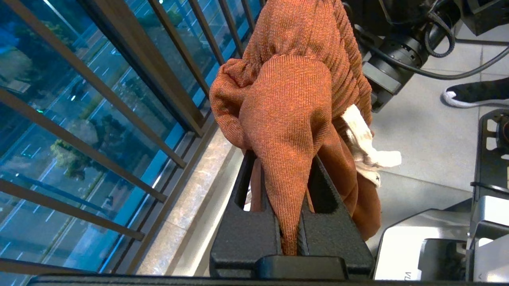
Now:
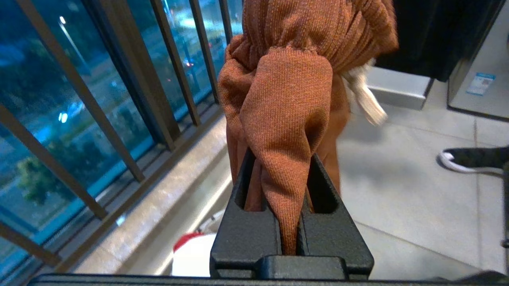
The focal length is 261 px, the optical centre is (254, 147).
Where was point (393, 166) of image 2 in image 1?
[399, 111]
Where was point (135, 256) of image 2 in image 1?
[194, 224]
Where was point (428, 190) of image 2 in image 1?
[432, 129]
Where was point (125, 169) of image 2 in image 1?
[167, 157]
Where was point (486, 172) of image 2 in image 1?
[489, 104]
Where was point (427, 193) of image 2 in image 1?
[431, 132]
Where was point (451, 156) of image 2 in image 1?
[453, 94]
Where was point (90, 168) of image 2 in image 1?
[144, 165]
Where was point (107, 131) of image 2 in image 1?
[152, 137]
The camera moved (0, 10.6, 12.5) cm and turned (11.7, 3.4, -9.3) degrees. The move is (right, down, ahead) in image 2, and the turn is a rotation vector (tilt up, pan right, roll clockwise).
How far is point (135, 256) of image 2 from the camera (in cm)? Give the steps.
In image 1: (194, 224)
Lens distortion: small
Without the rotation = (194, 224) rotated by (-11.7, -3.4, 9.3) degrees = (154, 275)
Shift in x = 154 − 135 = 19 px
Pixels from centre = 154 − 254 = -100 px
Depth = (focal length × move right − pixels from centre × move ahead) / shift = (261 × 0 − (-100) × 12.5) / 19 = (0 − (-1250)) / 19 = 1250 / 19 = 65.8 cm
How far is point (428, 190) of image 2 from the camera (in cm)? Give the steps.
In image 1: (432, 129)
Lens distortion: small
Without the rotation = (432, 129) rotated by (-11.7, -3.4, 9.3) degrees = (409, 209)
Shift in x = 409 − 428 = -19 px
Pixels from centre = 409 − 254 = 155 px
Depth = (focal length × move right − pixels from centre × move ahead) / shift = (261 × 0 − 155 × 12.5) / (-19) = (0 − 1937.5) / (-19) = -1937.5 / (-19) = 102.0 cm
